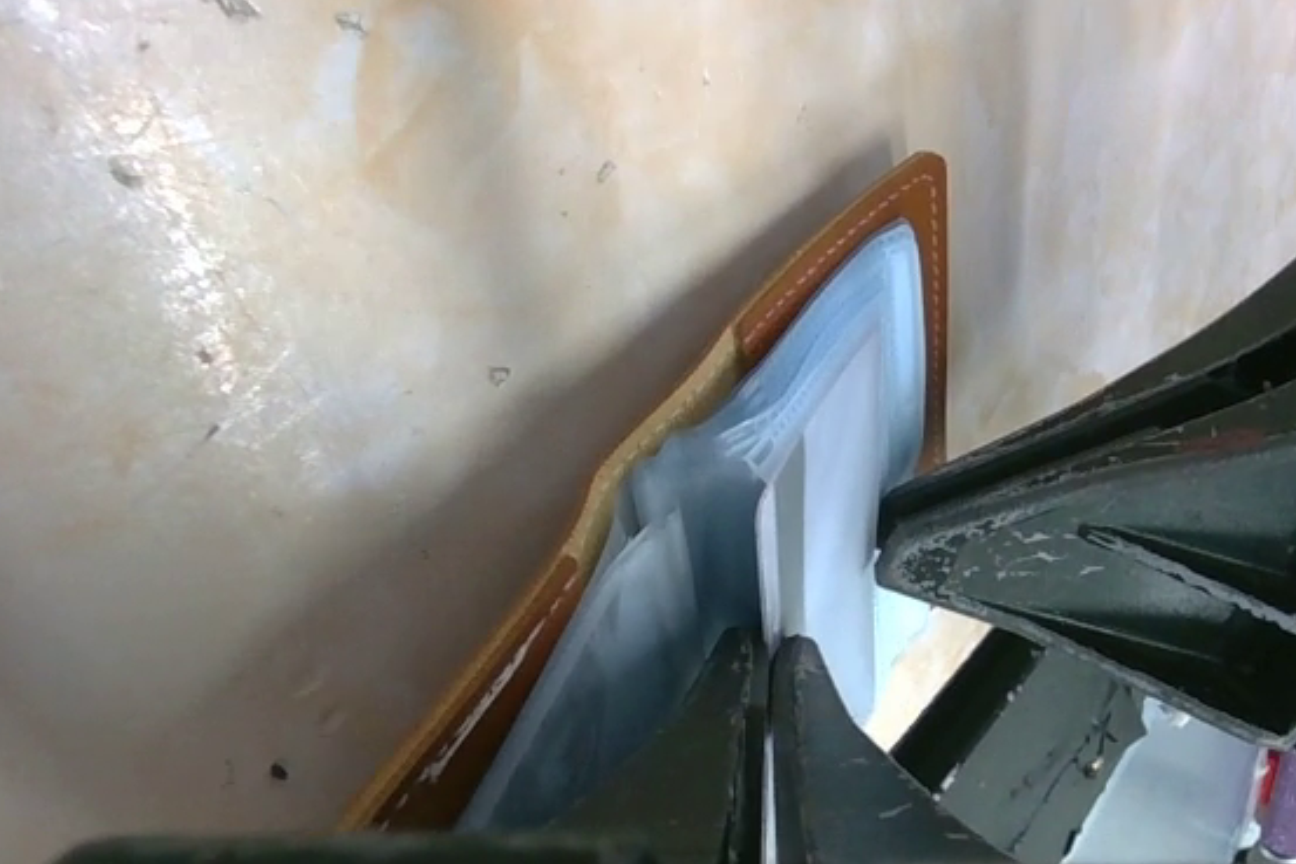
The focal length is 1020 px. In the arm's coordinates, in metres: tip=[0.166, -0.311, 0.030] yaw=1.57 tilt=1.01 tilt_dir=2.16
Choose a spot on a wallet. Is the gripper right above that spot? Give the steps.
Wallet: at (415, 794)
Spot straight below the gripper: (673, 628)
Error right in the picture ≈ -0.051 m
Error up in the picture ≈ 0.000 m
Picture right, in the arm's axes = (cos(yaw), sin(yaw)) = (cos(1.57), sin(1.57)) = (0.001, 1.000)
Picture up, in the arm's axes = (-sin(yaw), cos(yaw)) = (-1.000, 0.001)
Move = error right × picture right + error up × picture up = -0.051 × (0.001, 1.000) + 0.000 × (-1.000, 0.001) = (0.000, -0.051) m
Target = tip + move = (0.166, -0.311) + (0.000, -0.051) = (0.166, -0.362) m
Length of the move = √(0.000² + (-0.051)²) = 0.051 m
Lined up (within 0.02 m)? 0.051 ≥ 0.02, so no
